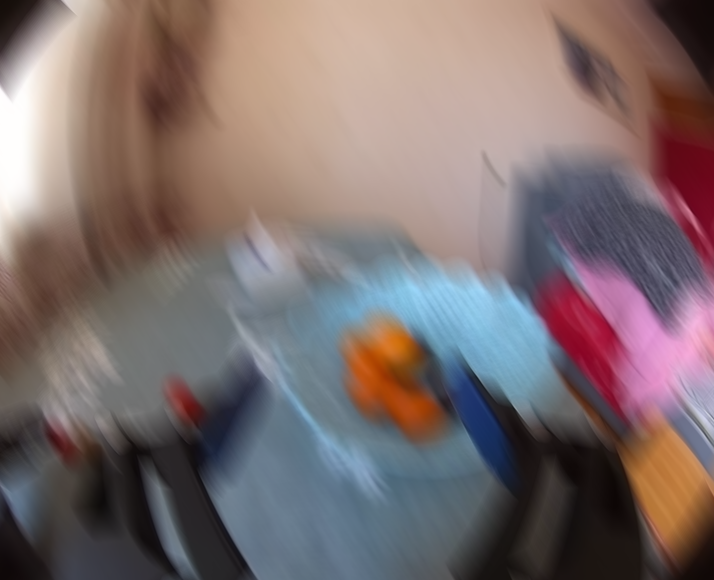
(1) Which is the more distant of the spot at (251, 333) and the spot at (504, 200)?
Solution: the spot at (504, 200)
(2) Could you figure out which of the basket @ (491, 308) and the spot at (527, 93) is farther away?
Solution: the spot at (527, 93)
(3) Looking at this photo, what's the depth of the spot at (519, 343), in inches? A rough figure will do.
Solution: 8 inches
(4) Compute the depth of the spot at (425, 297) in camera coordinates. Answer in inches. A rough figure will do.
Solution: 12 inches
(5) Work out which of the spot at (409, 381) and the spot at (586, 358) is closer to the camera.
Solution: the spot at (409, 381)
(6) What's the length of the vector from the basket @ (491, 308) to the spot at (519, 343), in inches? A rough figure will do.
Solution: 2 inches
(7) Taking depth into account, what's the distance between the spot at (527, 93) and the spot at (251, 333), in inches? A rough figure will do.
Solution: 70 inches
